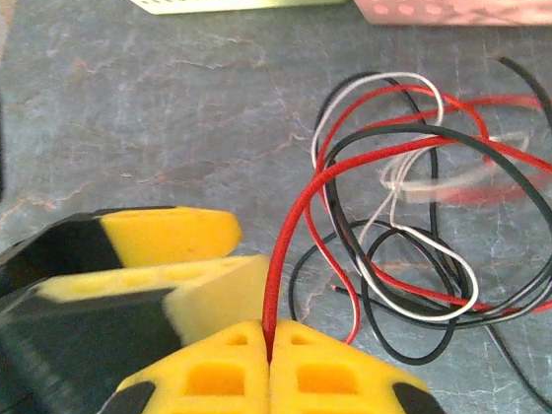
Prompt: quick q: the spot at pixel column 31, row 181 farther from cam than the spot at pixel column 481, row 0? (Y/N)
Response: Y

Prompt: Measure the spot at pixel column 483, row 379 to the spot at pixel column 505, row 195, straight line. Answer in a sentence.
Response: The distance of the spot at pixel column 483, row 379 from the spot at pixel column 505, row 195 is about 9.5 cm.

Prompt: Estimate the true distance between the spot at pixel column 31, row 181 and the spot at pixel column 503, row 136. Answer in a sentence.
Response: Between the spot at pixel column 31, row 181 and the spot at pixel column 503, row 136, the distance is 44.2 cm.

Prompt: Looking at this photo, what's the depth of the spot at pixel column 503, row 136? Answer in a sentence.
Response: The depth at the spot at pixel column 503, row 136 is 20.4 cm.

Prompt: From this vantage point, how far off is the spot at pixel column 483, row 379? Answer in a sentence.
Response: As far as I can tell, the spot at pixel column 483, row 379 is 19.8 cm from the camera.

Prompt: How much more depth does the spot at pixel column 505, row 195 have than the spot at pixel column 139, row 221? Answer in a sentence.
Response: Subtracting the depth of the spot at pixel column 139, row 221 from that of the spot at pixel column 505, row 195 gives 2.8 cm.

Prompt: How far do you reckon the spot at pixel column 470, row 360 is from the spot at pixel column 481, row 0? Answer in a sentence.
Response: The straight-line distance between the spot at pixel column 470, row 360 and the spot at pixel column 481, row 0 is 18.1 cm.

